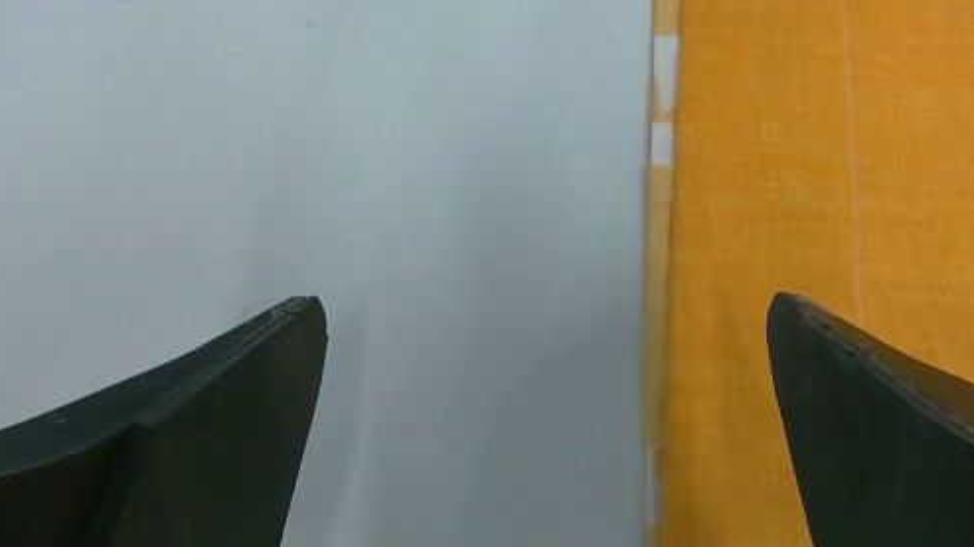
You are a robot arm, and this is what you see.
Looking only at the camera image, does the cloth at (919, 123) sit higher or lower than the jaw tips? higher
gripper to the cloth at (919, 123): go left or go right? right
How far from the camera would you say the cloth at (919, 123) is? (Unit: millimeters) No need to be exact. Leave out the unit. 211
